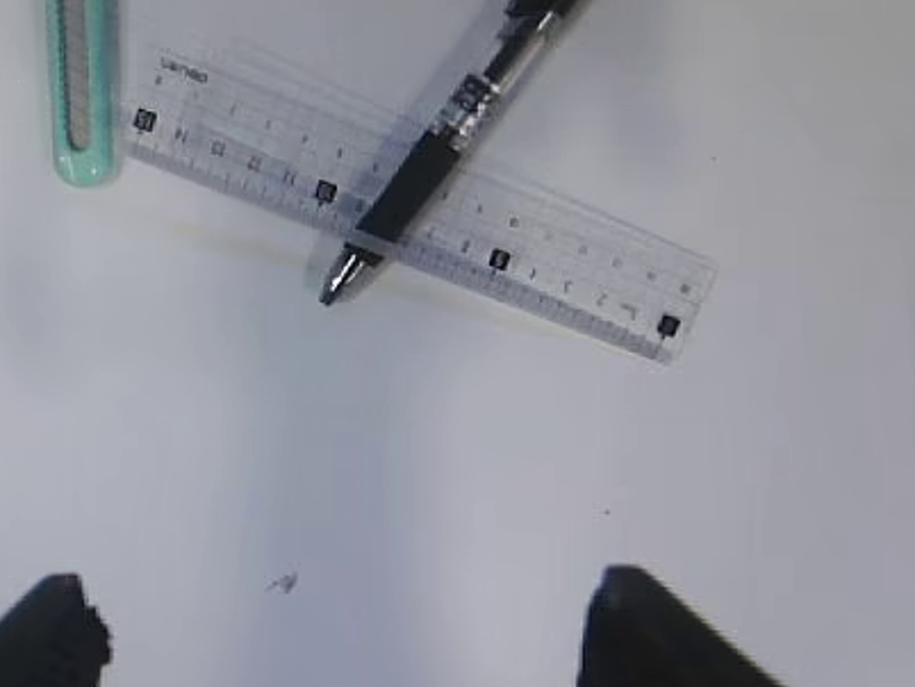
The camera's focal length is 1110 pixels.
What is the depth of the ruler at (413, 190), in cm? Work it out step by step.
Actual size ≈ 15.9 cm
Edges: (139, 81), (699, 305)
Apparent size = √((699 − 139)² + (305 − 81)²) = 603 px
Distance = focal length × actual size ÷ apparent size = 1110 × 15.9 ÷ 603 = 29.3 cm
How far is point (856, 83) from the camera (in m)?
0.29
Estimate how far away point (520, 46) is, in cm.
29.0
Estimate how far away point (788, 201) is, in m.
0.30
